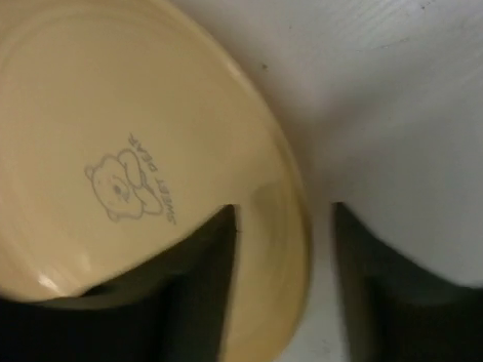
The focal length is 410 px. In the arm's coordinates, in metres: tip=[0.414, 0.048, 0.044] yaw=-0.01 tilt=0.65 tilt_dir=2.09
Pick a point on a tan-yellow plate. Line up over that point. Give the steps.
Tan-yellow plate: at (118, 125)
Going straight down, the gripper lands at: (289, 206)
Offset right in the picture ≈ -0.073 m
Offset up in the picture ≈ 0.026 m
Picture right, in the arm's axes = (cos(yaw), sin(yaw)) = (cos(-0.01), sin(-0.01)) = (1.000, -0.010)
Picture up, in the arm's axes = (-sin(yaw), cos(yaw)) = (0.010, 1.000)
Move = offset right * picture right + offset up * picture up = -0.073 * (1.000, -0.010) + 0.026 * (0.010, 1.000) = (-0.073, 0.027) m
New position = tip + move = (0.414, 0.048) + (-0.073, 0.027) = (0.341, 0.075) m
Length of the move = sqrt((-0.073)^2 + 0.027^2) = 0.078 m
Lined up to begin with (within 0.02 m)? 0.078 >= 0.02, so no
